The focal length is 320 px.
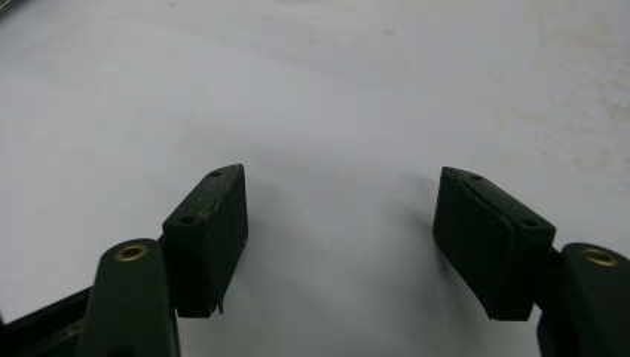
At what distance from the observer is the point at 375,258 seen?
10.2cm

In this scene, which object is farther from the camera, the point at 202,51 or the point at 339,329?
the point at 202,51

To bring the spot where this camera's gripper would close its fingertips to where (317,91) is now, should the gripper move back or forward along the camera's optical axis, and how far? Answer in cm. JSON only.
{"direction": "forward", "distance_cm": 2.4}

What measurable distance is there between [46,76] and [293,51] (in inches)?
4.20

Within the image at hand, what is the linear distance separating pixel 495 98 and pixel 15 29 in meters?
0.221

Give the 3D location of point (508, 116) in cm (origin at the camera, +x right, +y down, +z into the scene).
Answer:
(8.0, -2.5, 13.2)

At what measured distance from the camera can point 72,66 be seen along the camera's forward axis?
0.141 metres

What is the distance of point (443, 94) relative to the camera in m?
0.137

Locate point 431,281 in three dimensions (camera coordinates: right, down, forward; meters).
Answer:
(0.036, 0.032, 0.099)

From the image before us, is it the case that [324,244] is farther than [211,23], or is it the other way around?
[211,23]

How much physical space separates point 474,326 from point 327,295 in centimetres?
4.3

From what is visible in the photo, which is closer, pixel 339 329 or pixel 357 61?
pixel 339 329

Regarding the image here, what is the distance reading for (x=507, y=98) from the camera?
13.6cm

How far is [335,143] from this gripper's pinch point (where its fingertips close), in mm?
23

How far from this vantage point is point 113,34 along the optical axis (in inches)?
5.95

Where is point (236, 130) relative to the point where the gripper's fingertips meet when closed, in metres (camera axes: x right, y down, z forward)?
(-0.039, -0.025, 0.013)

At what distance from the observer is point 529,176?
0.387 ft

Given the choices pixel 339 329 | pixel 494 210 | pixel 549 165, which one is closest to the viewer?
pixel 494 210

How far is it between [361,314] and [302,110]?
79 mm

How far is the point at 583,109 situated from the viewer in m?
0.134

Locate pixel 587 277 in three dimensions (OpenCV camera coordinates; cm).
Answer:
(4.7, 1.7, 5.5)

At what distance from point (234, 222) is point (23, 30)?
6.25 inches

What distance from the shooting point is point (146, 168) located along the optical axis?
11.6 centimetres

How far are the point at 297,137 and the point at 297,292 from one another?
2.24 inches

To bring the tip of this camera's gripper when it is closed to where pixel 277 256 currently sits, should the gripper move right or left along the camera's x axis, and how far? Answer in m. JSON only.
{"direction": "left", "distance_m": 0.021}

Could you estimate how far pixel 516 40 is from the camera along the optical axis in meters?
0.155

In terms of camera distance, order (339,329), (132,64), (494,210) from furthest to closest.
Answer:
(132,64) > (339,329) > (494,210)
